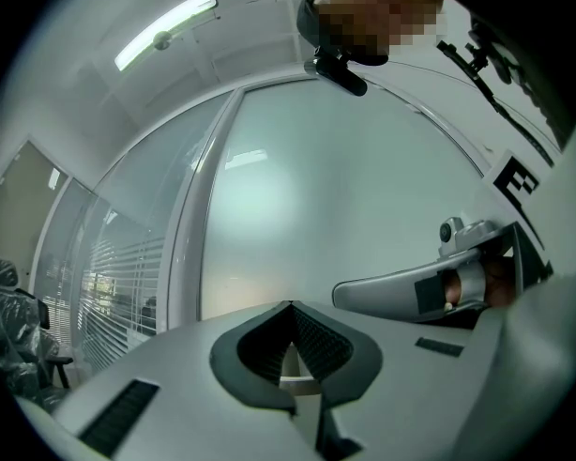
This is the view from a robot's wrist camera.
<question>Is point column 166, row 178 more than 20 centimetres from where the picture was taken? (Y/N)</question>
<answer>Y.</answer>
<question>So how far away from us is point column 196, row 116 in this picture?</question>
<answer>About 52.8 centimetres from the camera.</answer>
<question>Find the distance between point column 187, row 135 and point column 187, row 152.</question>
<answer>They're about 15.6 centimetres apart.</answer>
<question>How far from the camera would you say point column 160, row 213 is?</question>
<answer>Looks like 31.9 centimetres.</answer>
